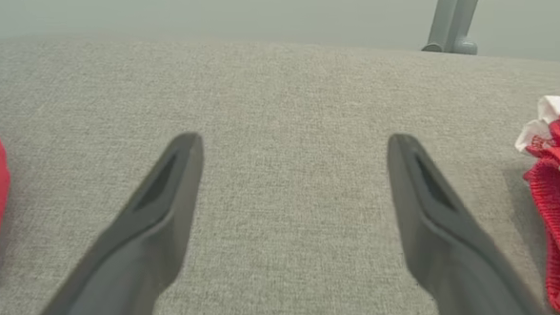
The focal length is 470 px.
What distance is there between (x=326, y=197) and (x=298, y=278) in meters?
0.06

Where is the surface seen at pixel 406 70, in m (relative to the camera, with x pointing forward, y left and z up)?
(0.393, -0.108, 0.075)

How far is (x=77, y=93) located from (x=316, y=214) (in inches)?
8.02

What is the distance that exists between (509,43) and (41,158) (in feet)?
2.36

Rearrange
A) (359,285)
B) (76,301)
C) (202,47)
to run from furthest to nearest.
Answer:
1. (202,47)
2. (359,285)
3. (76,301)

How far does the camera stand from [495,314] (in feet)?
0.22

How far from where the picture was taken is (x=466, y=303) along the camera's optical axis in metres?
0.07

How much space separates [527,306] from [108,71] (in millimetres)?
357

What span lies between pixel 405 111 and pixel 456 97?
5.0cm

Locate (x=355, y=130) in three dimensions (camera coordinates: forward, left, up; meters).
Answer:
(0.311, -0.051, 0.019)

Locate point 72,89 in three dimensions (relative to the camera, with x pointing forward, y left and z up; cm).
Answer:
(34.2, 15.4, 5.1)

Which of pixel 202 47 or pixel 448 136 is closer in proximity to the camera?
pixel 448 136

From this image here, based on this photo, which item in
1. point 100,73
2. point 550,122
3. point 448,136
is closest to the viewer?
point 550,122

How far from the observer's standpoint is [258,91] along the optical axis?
34.6cm

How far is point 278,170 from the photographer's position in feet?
0.91

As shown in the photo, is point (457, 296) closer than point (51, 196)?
Yes

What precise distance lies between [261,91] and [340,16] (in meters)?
0.42

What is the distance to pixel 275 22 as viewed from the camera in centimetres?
71.9

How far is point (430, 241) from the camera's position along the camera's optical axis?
82 millimetres

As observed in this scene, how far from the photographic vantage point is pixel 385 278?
0.22 meters

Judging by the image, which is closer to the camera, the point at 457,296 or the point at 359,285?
the point at 457,296

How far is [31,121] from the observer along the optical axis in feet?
1.01

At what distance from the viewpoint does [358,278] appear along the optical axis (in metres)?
0.22
